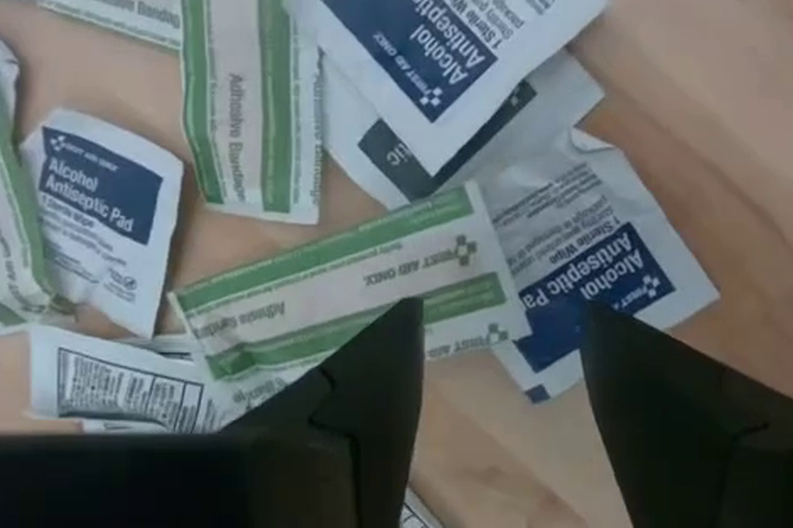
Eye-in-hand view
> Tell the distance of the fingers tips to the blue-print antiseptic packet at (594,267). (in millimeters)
Approx. 24 millimeters
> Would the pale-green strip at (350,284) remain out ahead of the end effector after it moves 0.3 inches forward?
Yes
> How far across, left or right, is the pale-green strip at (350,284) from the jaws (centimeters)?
Left: 3.5 centimeters
